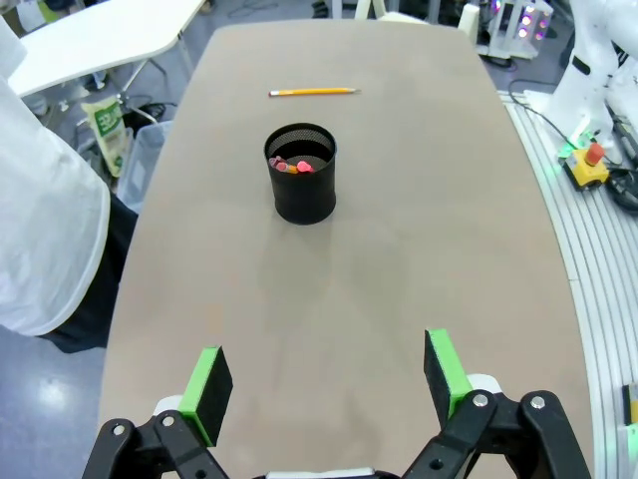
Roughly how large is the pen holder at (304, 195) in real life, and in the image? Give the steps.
True size ≈ 12.5 cm
Edges: (300, 123), (300, 224)
Size in pixels = 224 − 123 = 101 px
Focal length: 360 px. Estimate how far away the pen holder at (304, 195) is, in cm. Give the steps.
Distance = focal length × true size ÷ size in pixels = 360 × 12.5 ÷ 101 = 44.6 cm
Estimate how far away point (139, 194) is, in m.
1.583
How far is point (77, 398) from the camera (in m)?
1.204
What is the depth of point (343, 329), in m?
0.396
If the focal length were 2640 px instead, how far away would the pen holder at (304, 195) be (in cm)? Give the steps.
Distance = focal length × true size ÷ size in pixels = 2640 × 12.5 ÷ 101 = 326.7 cm
